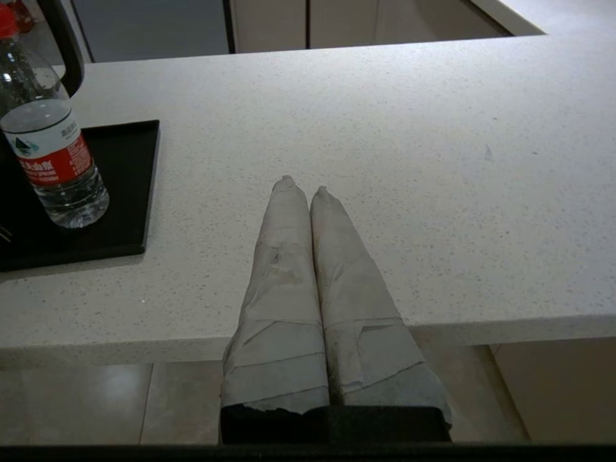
hey which is further back, the tray located at (130,193) or the point at (609,27) point at (609,27)
For the point at (470,198) and the point at (82,352), whose distance to the camera is larger? point at (470,198)
What's the depth to the point at (90,333) in metres? No need to be exact. 0.34
Depth estimate for the point at (42,152), please. Give it in metres. No need to be exact. 0.36
Next, the distance between the point at (470,198) and the tray located at (130,193). Give it in metres. No need to be exact. 0.38
